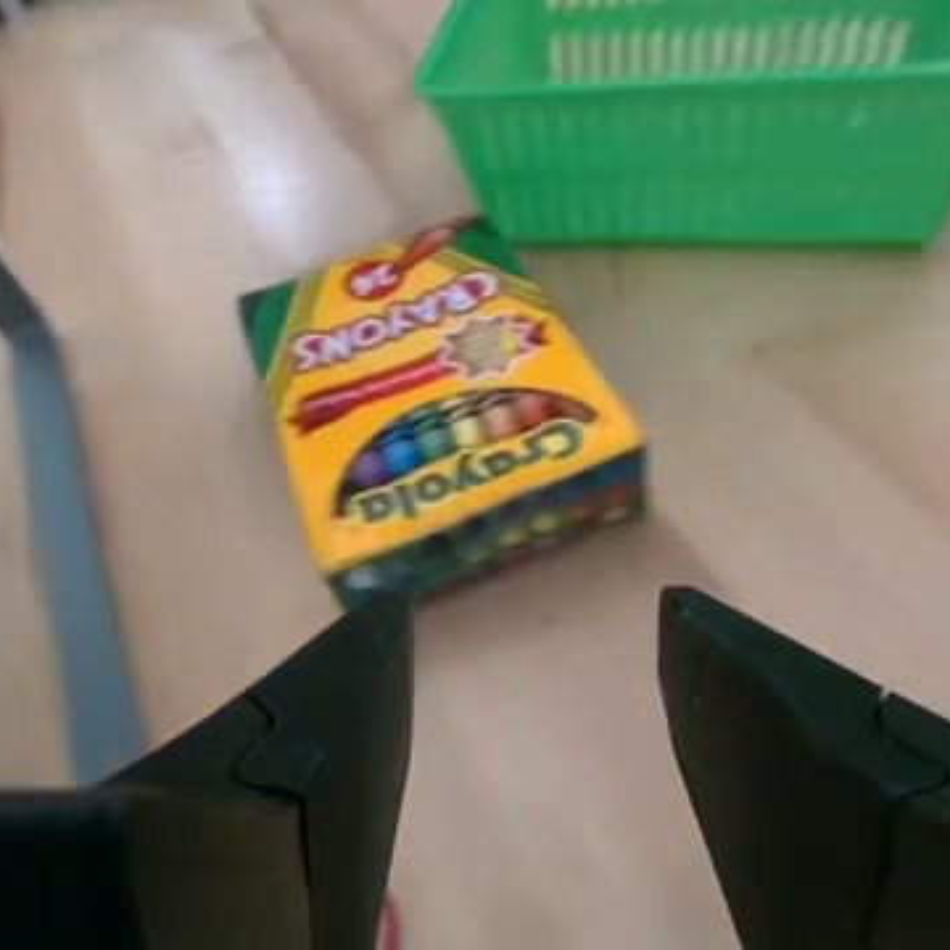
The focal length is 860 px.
The range from the camera to the crayon box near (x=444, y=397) is 0.19 metres.
The side of the gripper that the crayon box is on is the left.
